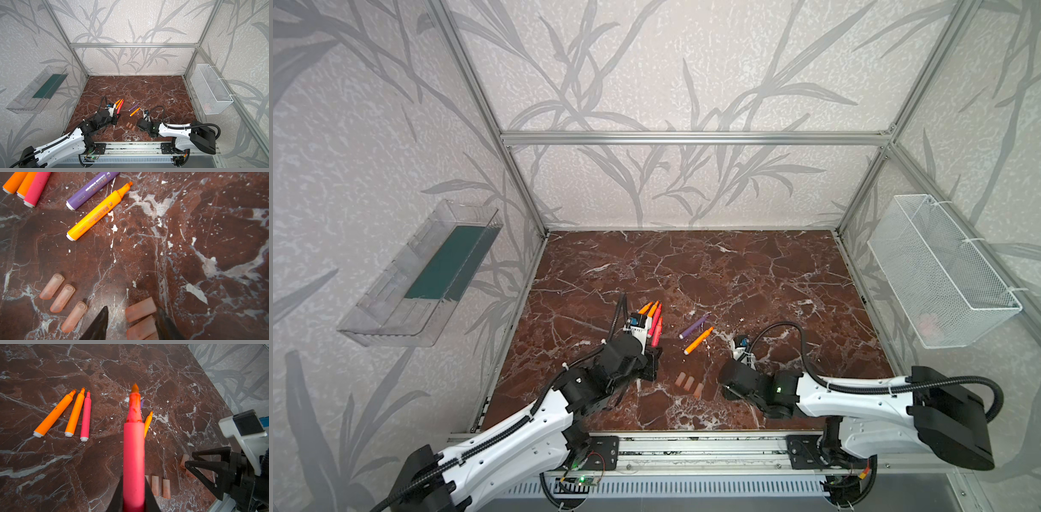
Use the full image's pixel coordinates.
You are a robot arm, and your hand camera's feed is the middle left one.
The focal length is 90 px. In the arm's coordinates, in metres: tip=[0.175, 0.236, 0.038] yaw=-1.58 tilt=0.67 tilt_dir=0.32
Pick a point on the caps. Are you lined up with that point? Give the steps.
Caps: pixel (62, 298)
Where the gripper would land if lowered straight down: (135, 302)
Error right in the image ≈ -0.102 m
Error up in the image ≈ 0.002 m
Image right, in the arm's axes = (cos(yaw), sin(yaw)) = (cos(-1.58), sin(-1.58)) = (-0.009, -1.000)
Image up, in the arm's axes = (-sin(yaw), cos(yaw)) = (1.000, -0.009)
Move = error right * image right + error up * image up = -0.102 * (-0.009, -1.000) + 0.002 * (1.000, -0.009) = (0.003, 0.102) m
Goal = tip + move = (0.175, 0.236) + (0.003, 0.102) = (0.178, 0.338) m
Length of the move = sqrt(0.003^2 + 0.102^2) = 0.102 m
Lined up (within 0.02 m)? 0.102 >= 0.02, so no
